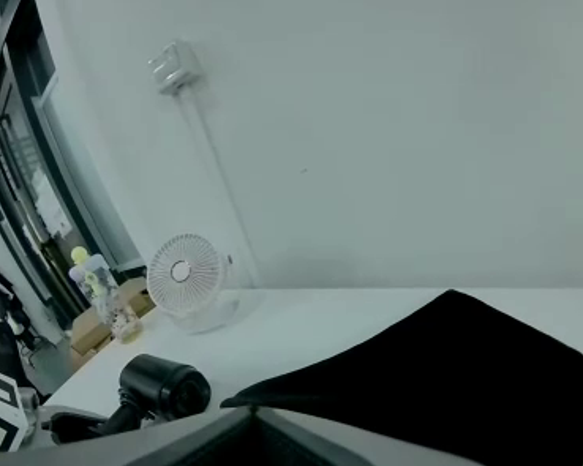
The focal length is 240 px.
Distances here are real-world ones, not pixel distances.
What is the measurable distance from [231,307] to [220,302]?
28mm

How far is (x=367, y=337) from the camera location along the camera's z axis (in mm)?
288

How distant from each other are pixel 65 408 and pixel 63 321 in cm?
337.1

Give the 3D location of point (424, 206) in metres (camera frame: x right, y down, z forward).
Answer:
(0.227, -0.053, 0.401)

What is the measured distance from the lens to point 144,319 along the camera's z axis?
1.748 ft

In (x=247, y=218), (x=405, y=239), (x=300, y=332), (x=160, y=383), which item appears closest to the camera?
(x=160, y=383)

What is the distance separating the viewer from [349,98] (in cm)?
39.2

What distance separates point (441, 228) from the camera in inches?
15.75

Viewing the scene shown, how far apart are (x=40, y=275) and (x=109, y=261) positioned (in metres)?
1.783

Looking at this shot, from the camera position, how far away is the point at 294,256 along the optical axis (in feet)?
1.706

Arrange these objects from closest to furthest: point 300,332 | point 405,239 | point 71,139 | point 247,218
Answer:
point 300,332
point 405,239
point 247,218
point 71,139

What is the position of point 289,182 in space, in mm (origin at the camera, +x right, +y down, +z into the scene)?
(-2, -98, 474)

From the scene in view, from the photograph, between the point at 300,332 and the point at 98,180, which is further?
the point at 98,180

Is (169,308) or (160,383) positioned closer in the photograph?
(160,383)

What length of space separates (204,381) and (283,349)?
12.0 cm

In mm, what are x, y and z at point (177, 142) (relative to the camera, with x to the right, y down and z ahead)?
(-253, -217, 518)

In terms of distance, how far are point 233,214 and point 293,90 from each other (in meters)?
0.276

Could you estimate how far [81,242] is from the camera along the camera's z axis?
51.39 inches

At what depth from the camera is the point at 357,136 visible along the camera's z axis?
0.407m

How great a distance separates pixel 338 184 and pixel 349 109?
0.127 meters

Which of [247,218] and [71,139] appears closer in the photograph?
[247,218]

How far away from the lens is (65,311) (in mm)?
1933

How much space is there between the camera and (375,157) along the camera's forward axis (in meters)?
0.408
